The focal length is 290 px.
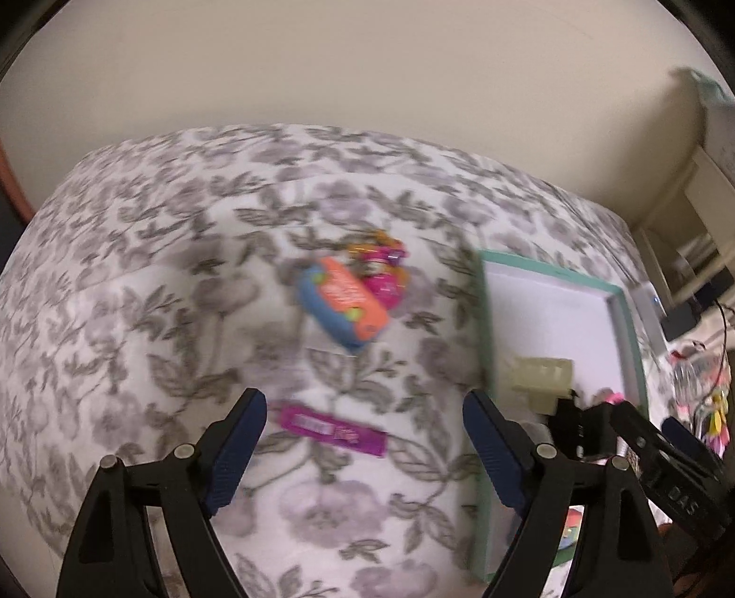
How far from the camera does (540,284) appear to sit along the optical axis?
0.285 m

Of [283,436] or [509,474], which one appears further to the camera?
[283,436]

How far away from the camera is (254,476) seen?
17.2 centimetres

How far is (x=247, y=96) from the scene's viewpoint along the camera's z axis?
0.372 m

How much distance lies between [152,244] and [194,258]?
0.243ft

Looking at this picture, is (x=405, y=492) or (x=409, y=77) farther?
(x=409, y=77)

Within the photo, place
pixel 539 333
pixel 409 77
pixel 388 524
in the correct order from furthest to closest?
pixel 409 77
pixel 539 333
pixel 388 524

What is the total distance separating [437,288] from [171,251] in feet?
0.929

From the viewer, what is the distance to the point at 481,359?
238mm

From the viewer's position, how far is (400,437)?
0.656 ft

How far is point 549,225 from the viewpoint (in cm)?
34.4

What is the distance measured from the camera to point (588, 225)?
1.209 ft

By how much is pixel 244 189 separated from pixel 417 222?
8.26 inches

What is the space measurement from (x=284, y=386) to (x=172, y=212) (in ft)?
0.865

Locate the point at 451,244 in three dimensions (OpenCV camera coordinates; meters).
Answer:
(0.089, -0.058, 0.298)

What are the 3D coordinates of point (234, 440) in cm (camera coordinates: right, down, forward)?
(-4.2, 4.4, 7.6)

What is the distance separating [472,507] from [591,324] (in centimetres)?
24.7

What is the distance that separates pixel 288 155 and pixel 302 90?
0.136m

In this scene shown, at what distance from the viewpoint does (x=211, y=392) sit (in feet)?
0.654

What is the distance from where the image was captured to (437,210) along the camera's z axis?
32.2 cm

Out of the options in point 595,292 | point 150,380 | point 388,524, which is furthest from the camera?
point 595,292

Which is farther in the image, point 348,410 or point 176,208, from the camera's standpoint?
point 176,208

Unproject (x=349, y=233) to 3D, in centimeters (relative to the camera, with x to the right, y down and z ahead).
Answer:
(-1.8, -6.6, 29.0)
